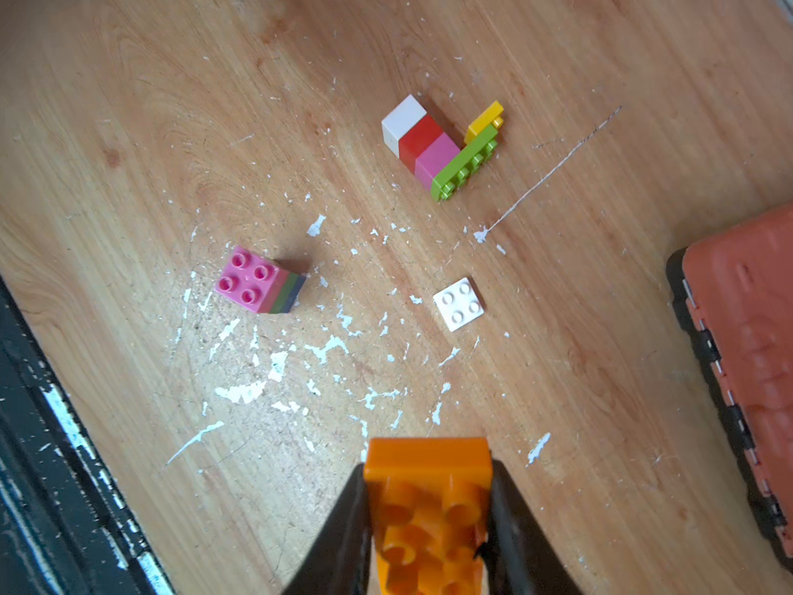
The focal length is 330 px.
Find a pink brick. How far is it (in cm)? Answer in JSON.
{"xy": [252, 279], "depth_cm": 22.0}
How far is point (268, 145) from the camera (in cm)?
28.5
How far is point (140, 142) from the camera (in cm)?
27.9
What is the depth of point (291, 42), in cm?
29.2
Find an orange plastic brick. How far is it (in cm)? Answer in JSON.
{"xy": [427, 478], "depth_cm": 8.1}
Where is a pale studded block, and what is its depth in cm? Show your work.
Location: (457, 300)
Edge pixels: (441, 314), (476, 294)
Size in pixels = √((476 − 441)² + (314 − 294)²) = 40 px
Actual size ≈ 3.3 cm
Depth = focal length × actual size / size in pixels = 330 × 3.3 / 40 = 27.2 cm
